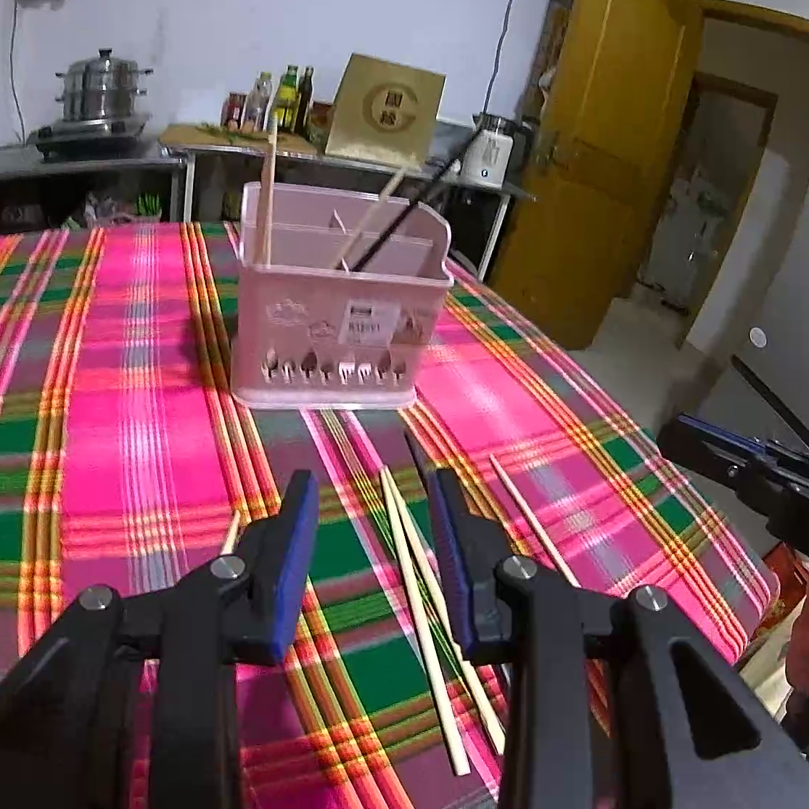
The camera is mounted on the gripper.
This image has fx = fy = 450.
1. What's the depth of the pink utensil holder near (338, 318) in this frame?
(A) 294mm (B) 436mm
(A)
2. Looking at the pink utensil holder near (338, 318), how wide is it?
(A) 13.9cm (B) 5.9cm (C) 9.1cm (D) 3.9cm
(A)
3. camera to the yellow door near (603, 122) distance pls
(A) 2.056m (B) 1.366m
(B)
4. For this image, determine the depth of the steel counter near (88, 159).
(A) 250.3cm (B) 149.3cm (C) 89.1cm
(C)
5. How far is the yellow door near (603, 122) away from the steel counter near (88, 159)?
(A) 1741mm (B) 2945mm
(A)
